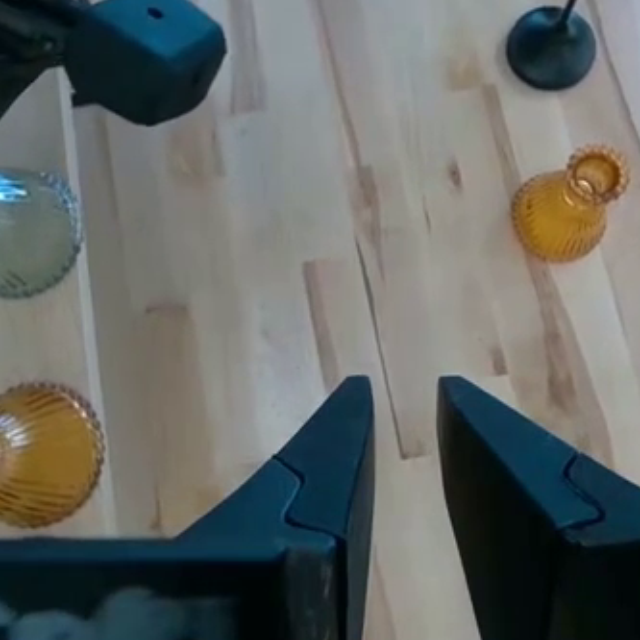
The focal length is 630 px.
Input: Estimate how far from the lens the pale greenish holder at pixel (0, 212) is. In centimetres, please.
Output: 29.9cm.
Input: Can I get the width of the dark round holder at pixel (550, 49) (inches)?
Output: 2.6in.
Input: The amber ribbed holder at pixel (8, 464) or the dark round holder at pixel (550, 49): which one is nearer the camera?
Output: The amber ribbed holder.
